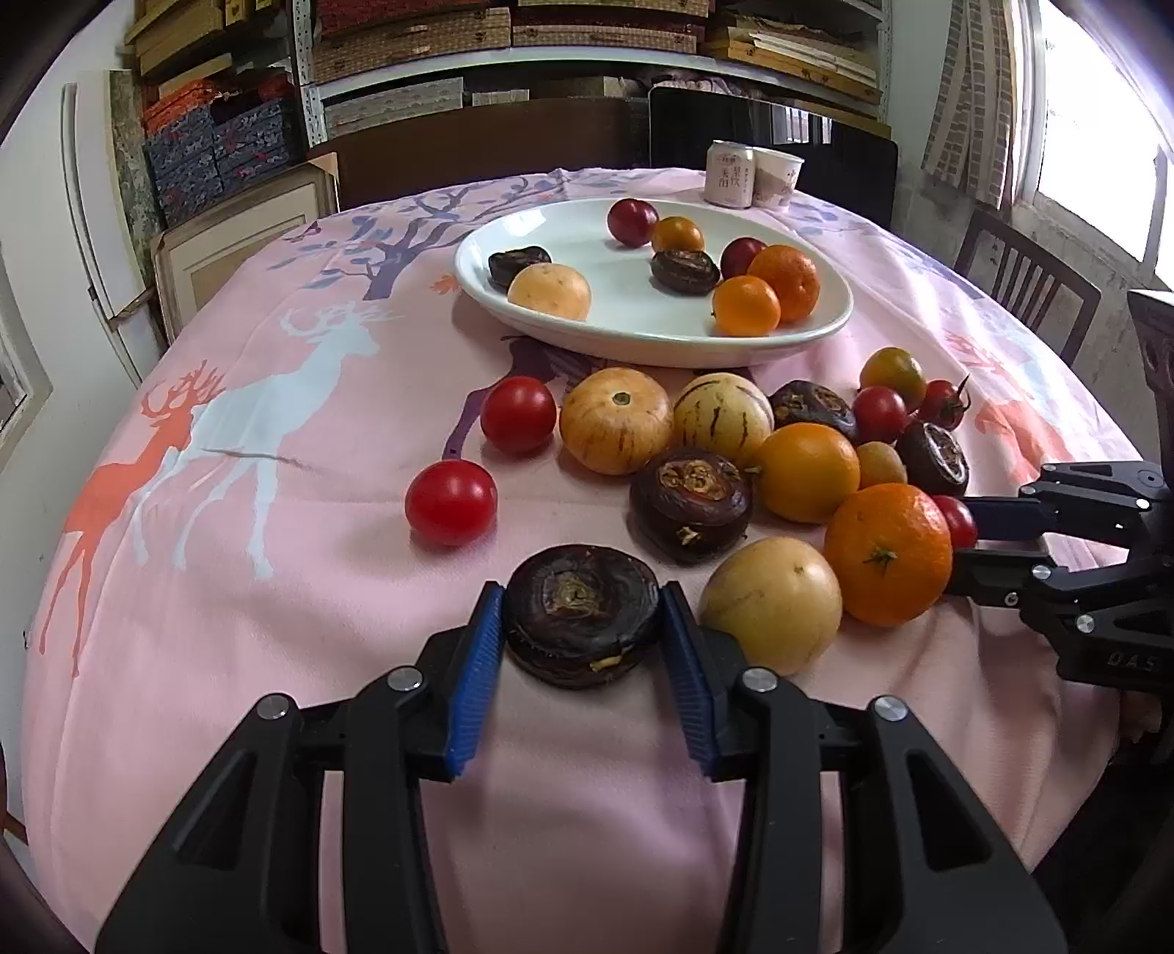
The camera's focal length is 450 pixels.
[request] Is the dark brown fruit at (x=580, y=607) more than 2.6 cm wide, edge to edge?
A: Yes
B: No
[reply] A: Yes
[request] Nearer to camera: the white plate, or the can at (x=727, y=160)?
A: the can
B: the white plate
[reply] B: the white plate
[request] What's the depth of the pale yellow fruit at (x=772, y=594) in this frame?
A: 10 cm
B: 5 cm
C: 3 cm
[reply] A: 10 cm
